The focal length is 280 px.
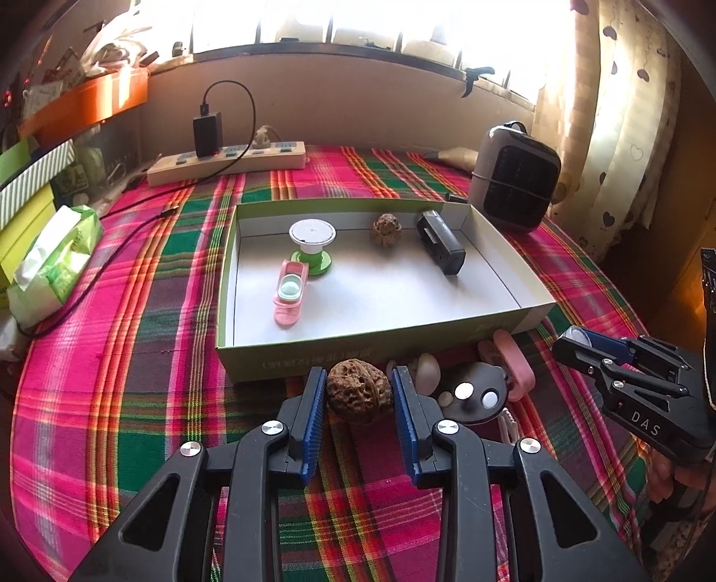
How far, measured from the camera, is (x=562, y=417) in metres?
0.151

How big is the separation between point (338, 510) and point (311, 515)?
1.4 cm

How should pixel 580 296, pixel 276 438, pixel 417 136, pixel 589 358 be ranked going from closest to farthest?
pixel 276 438
pixel 589 358
pixel 580 296
pixel 417 136

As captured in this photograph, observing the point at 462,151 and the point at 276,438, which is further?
the point at 462,151

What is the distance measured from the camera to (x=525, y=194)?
0.918 feet

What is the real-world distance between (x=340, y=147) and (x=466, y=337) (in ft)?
1.458

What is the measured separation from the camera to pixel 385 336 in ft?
0.467

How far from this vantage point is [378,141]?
0.507 m

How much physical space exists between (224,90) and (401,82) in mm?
347

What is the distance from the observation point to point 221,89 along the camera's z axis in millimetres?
358

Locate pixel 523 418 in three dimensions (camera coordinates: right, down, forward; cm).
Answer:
(11.1, 7.7, 15.0)

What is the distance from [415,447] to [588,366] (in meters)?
0.142

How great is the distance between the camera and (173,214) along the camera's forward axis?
0.831 ft

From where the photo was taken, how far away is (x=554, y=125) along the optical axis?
14.73 inches

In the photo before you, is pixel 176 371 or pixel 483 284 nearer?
pixel 176 371

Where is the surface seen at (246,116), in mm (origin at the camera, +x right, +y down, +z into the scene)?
(-216, -364, 413)

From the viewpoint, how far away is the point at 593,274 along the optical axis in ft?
1.010

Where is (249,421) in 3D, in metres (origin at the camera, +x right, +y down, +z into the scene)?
(-0.059, 0.063, 0.131)

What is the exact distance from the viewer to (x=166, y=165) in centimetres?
30.5

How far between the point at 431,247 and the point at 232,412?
20.4 cm

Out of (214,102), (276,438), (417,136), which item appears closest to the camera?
(276,438)

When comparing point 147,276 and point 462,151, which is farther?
point 462,151

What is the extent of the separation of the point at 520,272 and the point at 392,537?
22.6cm
